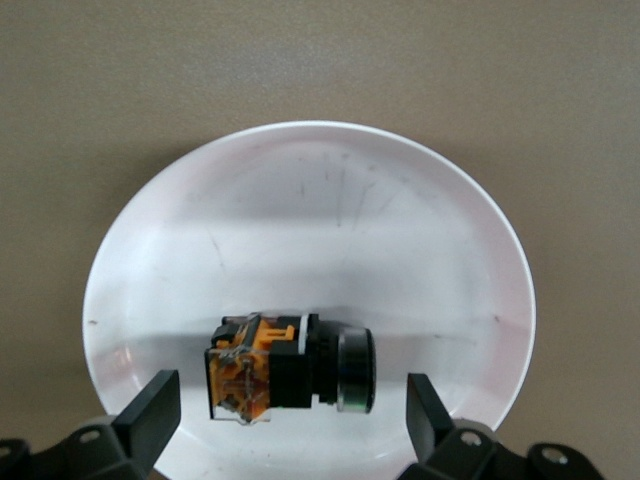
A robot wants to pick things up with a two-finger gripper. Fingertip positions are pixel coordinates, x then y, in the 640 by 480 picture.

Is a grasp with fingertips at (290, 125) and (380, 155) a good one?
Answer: No

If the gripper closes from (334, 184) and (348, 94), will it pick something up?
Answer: Yes

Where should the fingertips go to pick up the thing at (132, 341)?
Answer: [[330, 187], [341, 90]]

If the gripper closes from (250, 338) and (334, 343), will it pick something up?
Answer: No

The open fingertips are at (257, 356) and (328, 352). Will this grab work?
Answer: No

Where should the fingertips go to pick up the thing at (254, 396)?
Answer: [[199, 366], [387, 342]]

